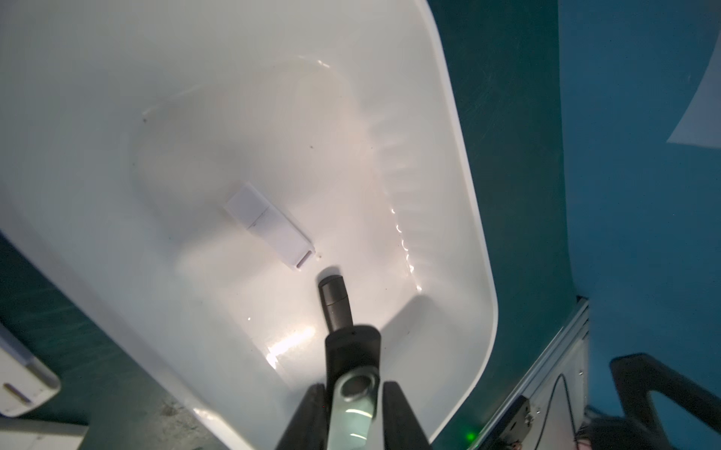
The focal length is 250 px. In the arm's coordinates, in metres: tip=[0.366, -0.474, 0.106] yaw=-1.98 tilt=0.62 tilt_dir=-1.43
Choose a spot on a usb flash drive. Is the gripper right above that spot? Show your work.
Usb flash drive: pixel (351, 347)
Spot straight below the gripper: (358, 375)
Offset right in the picture ≈ -0.007 m
Offset up in the picture ≈ 0.018 m
Picture right, in the arm's axes = (cos(yaw), sin(yaw)) = (cos(-1.98), sin(-1.98)) = (-0.398, -0.917)
Picture up, in the arm's axes = (-sin(yaw), cos(yaw)) = (0.917, -0.398)
Move = offset right · picture right + offset up · picture up = -0.007 · (-0.398, -0.917) + 0.018 · (0.917, -0.398) = (0.019, -0.001) m
Goal = tip + move = (0.366, -0.474) + (0.019, -0.001) = (0.385, -0.475) m
Length of the move = √(0.019² + (-0.001)²) = 0.019 m
Lined up (within 0.02 m)? 0.019 < 0.02, so yes
